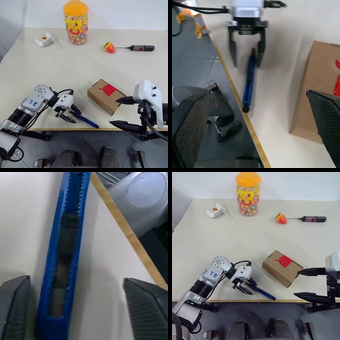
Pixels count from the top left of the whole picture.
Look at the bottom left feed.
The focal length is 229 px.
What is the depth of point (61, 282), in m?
0.10
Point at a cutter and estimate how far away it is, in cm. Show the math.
Location: (65, 243)
Opposite edges: (44, 274), (75, 279)
Apparent size = sqrt((75 - 44)^2 + (279 - 274)^2) = 31 px
True size ≈ 1.4 cm
Distance from the camera = focal length * true size / apparent size = 229 * 1.4 / 31 = 10.3 cm
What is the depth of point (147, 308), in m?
0.08
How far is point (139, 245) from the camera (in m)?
0.12
